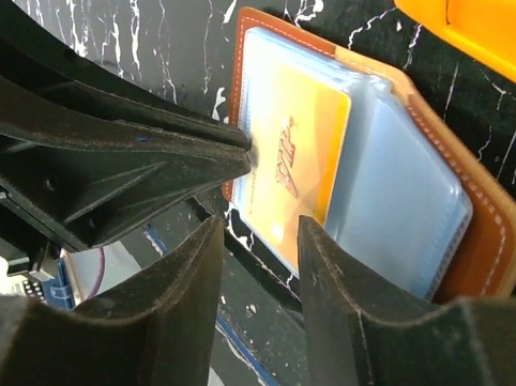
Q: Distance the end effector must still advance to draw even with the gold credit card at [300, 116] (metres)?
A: 0.036 metres
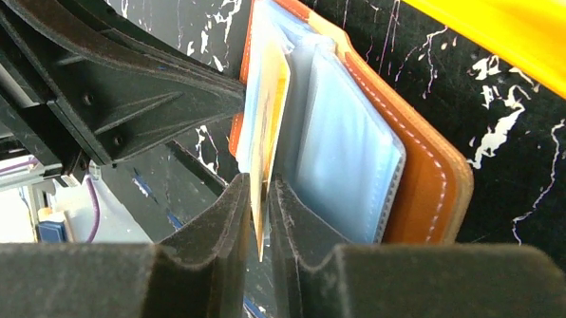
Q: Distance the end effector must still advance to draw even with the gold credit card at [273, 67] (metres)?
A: 0.029 metres
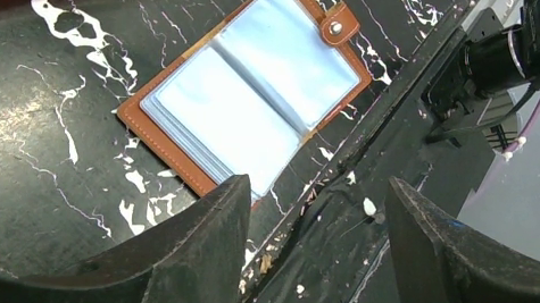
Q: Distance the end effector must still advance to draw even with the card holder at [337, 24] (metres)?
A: 0.177 metres
